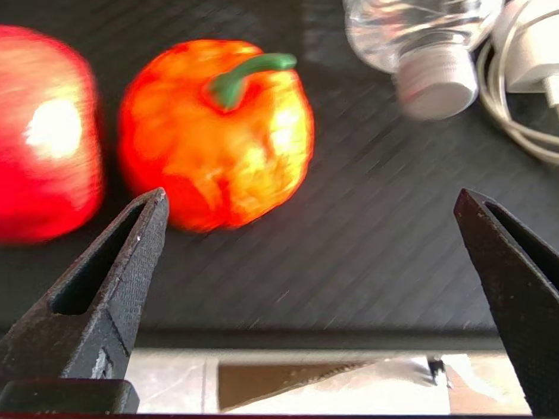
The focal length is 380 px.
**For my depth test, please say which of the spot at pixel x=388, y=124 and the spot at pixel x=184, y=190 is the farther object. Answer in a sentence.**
The spot at pixel x=388, y=124 is the farther one.

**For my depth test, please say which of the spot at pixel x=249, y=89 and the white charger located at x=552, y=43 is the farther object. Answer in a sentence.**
The white charger located at x=552, y=43 is the farther one.

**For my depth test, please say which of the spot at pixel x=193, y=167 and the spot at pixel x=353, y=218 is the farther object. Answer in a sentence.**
The spot at pixel x=353, y=218 is the farther one.

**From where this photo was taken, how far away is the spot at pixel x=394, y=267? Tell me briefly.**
18.4 centimeters, roughly.

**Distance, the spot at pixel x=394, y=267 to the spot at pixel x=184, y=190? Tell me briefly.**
approx 10.4 centimeters

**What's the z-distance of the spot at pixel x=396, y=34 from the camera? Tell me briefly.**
Maybe 17.9 centimeters.

